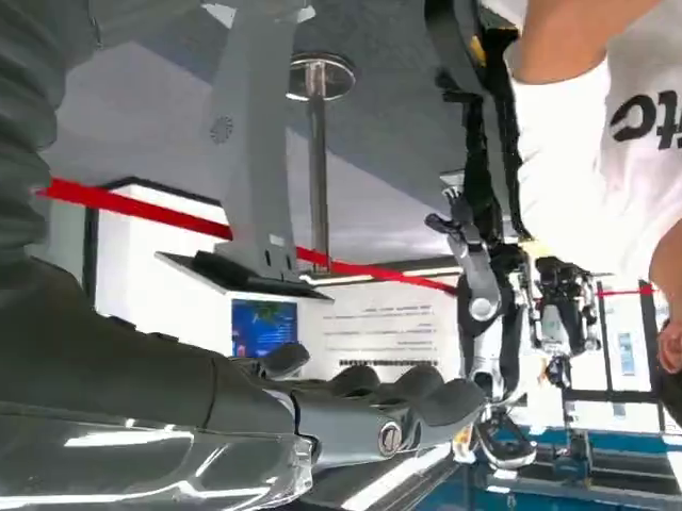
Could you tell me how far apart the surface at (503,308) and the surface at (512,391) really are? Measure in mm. 314 mm or so.
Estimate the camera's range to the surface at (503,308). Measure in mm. About 1682 mm from the camera.
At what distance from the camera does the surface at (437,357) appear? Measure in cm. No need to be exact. It's about 712 cm away.
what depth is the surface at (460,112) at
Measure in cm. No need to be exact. Close to 249 cm.
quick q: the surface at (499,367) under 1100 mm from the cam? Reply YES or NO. NO.
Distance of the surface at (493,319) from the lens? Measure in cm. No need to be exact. Roughly 164 cm.
